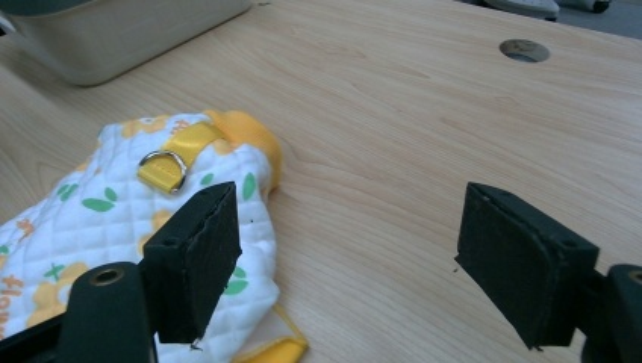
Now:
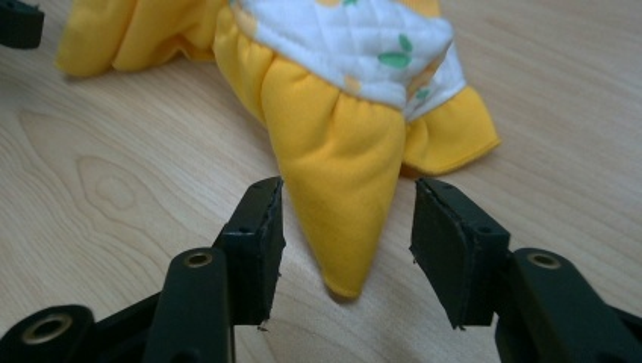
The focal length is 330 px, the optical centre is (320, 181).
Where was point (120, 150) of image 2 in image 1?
hidden
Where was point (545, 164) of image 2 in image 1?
hidden
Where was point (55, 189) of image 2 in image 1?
hidden
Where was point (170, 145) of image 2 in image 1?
hidden
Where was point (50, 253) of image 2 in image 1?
hidden
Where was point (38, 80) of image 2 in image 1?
hidden
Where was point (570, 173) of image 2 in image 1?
hidden
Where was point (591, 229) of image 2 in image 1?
hidden
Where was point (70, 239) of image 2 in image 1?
hidden
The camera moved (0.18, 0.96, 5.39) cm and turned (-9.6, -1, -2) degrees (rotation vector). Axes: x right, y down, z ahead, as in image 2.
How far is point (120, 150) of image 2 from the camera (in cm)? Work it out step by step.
In image 1: hidden, so can't triangulate
Depth by eye ≈ 16.6 cm
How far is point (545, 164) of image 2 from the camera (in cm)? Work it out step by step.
In image 1: hidden, so can't triangulate
Depth by eye ≈ 15.5 cm
